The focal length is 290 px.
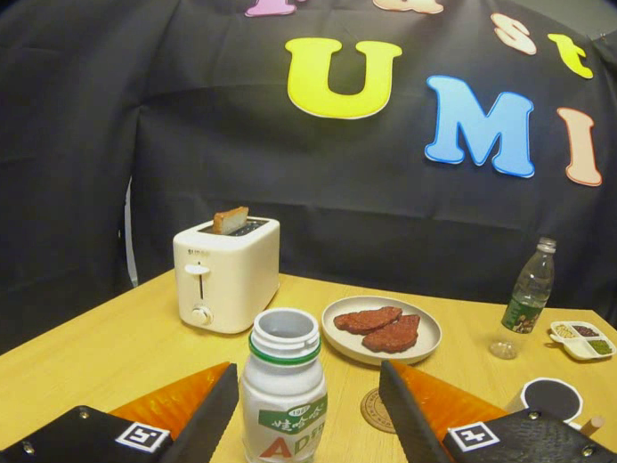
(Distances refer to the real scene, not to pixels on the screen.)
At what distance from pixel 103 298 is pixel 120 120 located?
618 millimetres

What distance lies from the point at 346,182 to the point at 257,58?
474 millimetres

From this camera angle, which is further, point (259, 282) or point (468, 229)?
point (468, 229)

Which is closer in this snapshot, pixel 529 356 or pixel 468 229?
pixel 529 356

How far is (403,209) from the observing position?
716mm

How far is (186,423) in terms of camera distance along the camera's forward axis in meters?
0.074

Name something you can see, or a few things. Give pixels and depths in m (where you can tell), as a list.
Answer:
- wooden tabletop (93, 367): 0.280 m
- toaster (225, 272): 0.378 m
- round coaster (375, 411): 0.274 m
- white juice bottle (283, 397): 0.136 m
- cup (552, 400)

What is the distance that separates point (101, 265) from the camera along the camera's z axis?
2.344 feet

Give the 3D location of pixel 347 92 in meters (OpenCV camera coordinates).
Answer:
(0.098, -0.415, 0.672)

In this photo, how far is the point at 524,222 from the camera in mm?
696

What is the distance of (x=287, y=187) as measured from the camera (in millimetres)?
730

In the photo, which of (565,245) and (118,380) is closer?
(118,380)

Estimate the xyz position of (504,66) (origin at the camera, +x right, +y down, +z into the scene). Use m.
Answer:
(0.586, -0.600, 0.596)

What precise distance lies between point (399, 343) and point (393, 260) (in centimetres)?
37.2

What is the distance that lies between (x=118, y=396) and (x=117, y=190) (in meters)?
0.688

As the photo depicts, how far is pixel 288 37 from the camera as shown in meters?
0.646

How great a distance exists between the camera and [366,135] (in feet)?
2.261

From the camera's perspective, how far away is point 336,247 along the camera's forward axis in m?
0.748
